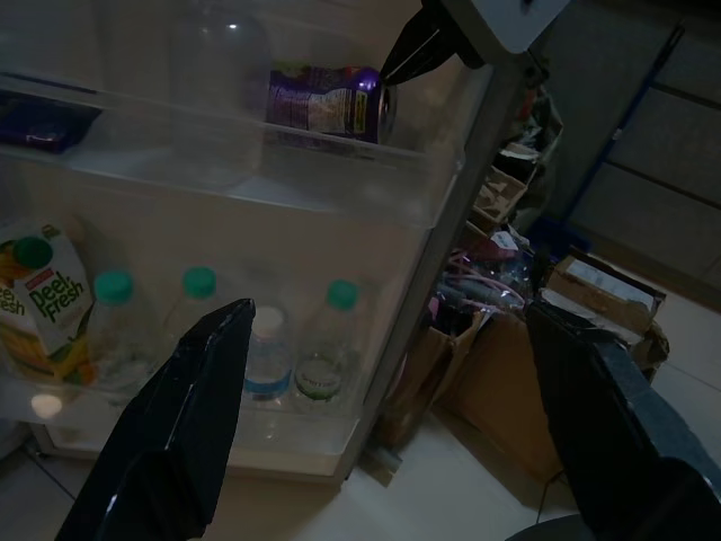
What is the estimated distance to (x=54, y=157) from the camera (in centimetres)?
25.9

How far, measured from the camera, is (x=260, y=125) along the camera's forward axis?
284 mm

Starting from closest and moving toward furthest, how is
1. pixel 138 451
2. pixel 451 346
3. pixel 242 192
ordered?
pixel 138 451, pixel 242 192, pixel 451 346

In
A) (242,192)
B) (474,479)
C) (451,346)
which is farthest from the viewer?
(474,479)

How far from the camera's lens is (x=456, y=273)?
2.415ft

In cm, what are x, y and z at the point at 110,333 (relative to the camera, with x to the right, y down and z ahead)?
(-21.2, 5.3, 36.9)

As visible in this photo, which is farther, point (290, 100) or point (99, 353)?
point (99, 353)

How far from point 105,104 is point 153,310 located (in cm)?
19.0

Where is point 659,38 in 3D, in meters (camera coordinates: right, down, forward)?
(0.715, -0.557, 1.062)

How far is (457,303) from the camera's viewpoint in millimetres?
715

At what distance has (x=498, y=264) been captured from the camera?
0.742 m

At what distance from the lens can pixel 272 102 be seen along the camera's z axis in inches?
11.71

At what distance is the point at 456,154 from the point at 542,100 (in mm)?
869

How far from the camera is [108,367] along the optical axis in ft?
1.272

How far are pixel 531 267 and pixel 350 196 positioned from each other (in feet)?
1.791

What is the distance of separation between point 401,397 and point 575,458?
0.625m

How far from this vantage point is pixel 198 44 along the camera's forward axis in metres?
0.264

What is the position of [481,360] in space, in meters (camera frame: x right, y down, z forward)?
(0.213, 0.162, 0.799)

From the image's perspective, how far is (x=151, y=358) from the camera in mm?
414

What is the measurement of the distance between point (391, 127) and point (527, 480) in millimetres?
766

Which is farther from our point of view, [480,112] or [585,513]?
[480,112]

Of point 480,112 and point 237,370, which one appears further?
point 480,112

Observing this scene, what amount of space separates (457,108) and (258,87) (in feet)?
0.482
